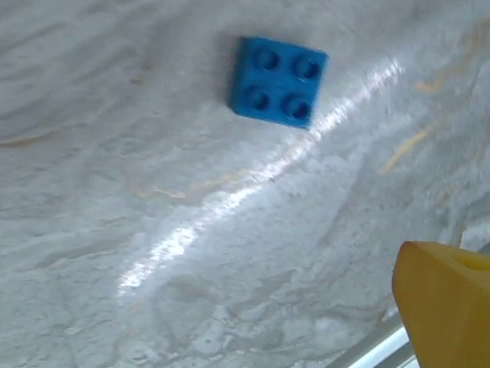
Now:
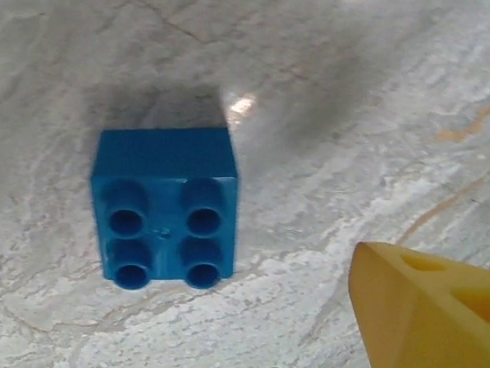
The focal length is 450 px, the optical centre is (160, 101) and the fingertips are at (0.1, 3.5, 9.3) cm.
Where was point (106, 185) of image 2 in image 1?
[255, 46]
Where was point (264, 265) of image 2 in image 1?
[309, 164]
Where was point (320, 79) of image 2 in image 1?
[361, 34]
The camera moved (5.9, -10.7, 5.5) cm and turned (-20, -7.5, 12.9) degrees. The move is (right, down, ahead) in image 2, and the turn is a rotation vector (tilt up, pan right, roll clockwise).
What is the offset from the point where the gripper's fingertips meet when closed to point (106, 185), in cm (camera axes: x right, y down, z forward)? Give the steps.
Match in image 1: (255, 46)
Lens distortion: small
Corrected for the turn = (255, 46) rotated by (20, 7.5, -12.9) degrees = (298, -165)
Disparity in y = -165 - 185 = -350 px
Pixels from centre = -165 - 101 = -266 px
Depth = (focal length * move down - pixels from centre * move ahead) / disparity = (450 * (-10.7) - (-266) * 5.5) / (-350) = (-4815 - (-1463)) / (-350) = -3352 / (-350) = 9.6 cm
Right of the camera = (x - centre x) * depth / focal length = (106 - 160) * 9.6 / 450 = -1.2 cm
Down from the camera = (y - centre y) * depth / focal length = (185 - 101) * 9.6 / 450 = 1.8 cm
From the fingertips = (right, down, depth) - fingertips = (-1.2, 1.8, 9.6) - (0.1, 3.5, 9.3) = (-1.3, -1.7, 0.3) cm
Would closing now pinch that exact spot? maybe
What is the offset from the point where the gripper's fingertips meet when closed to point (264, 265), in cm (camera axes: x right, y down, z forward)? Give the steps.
Match in image 1: (309, 164)
Lens distortion: small
Corrected for the turn = (309, 164) rotated by (20, 7.5, -12.9) degrees = (376, -40)
Disparity in y = -40 - 265 = -305 px
Pixels from centre = -40 - 101 = -141 px
Depth = (focal length * move down - pixels from centre * move ahead) / disparity = (450 * (-10.7) - (-141) * 5.5) / (-305) = (-4815 - (-775.5)) / (-305) = -4039.5 / (-305) = 13.2 cm
Right of the camera = (x - centre x) * depth / focal length = (264 - 160) * 13.2 / 450 = 3.1 cm
Down from the camera = (y - centre y) * depth / focal length = (265 - 101) * 13.2 / 450 = 4.8 cm
From the fingertips = (right, down, depth) - fingertips = (3.1, 4.8, 13.2) - (0.1, 3.5, 9.3) = (3.0, 1.3, 3.9) cm
Would closing now pinch that exact spot? no
